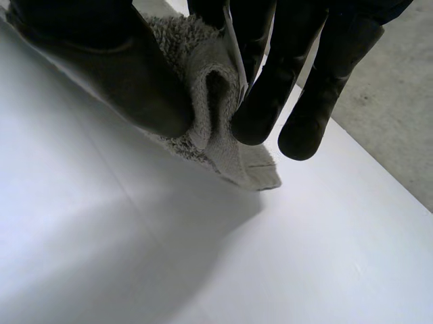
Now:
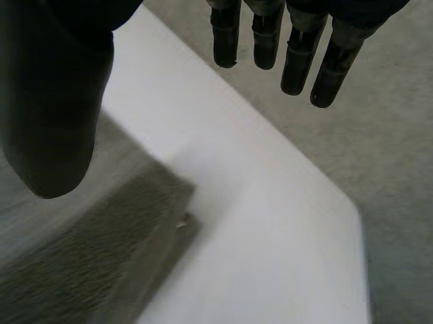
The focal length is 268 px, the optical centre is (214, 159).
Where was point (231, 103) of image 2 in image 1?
[356, 149]
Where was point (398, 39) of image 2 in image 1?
out of view
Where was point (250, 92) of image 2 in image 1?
[377, 139]
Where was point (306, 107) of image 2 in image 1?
out of view
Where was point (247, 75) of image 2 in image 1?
[376, 122]
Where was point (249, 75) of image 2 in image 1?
[378, 122]
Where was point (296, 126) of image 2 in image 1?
out of view
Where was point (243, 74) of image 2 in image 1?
[371, 120]
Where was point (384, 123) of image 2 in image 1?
out of view
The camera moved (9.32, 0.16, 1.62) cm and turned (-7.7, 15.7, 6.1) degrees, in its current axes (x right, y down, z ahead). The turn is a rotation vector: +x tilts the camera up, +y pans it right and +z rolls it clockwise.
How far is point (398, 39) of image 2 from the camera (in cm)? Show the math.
In image 1: out of view, so can't triangulate
Depth by eye ≈ 46.7 cm
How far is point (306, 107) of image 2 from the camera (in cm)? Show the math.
In image 1: out of view, so can't triangulate
Depth by eye ≈ 58.2 cm
